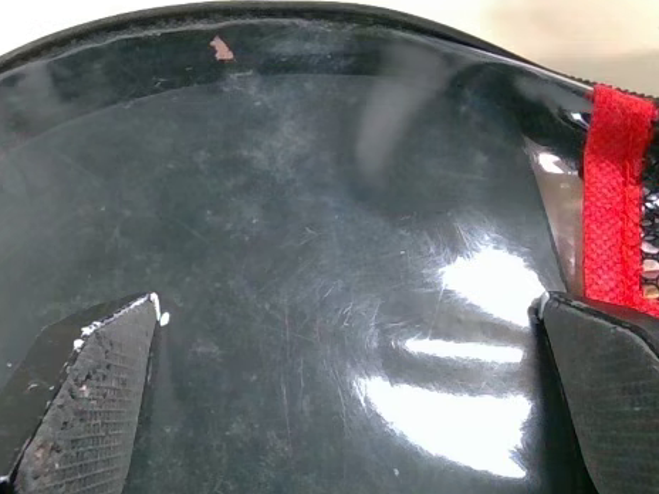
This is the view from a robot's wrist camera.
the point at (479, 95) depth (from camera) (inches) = 4.9
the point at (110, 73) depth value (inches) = 4.9
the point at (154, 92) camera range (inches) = 5.0
